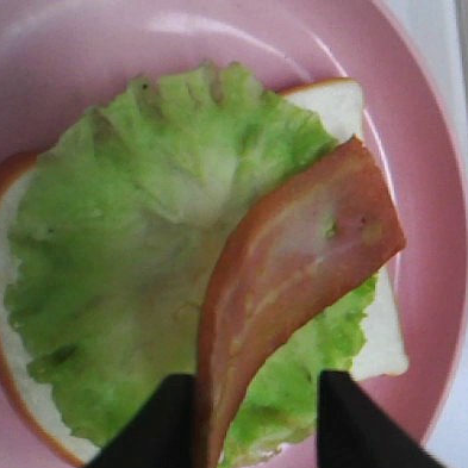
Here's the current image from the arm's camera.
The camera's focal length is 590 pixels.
How far are the fingers' ends from the bacon strip at (292, 255) in centimetres?
Answer: 5.8
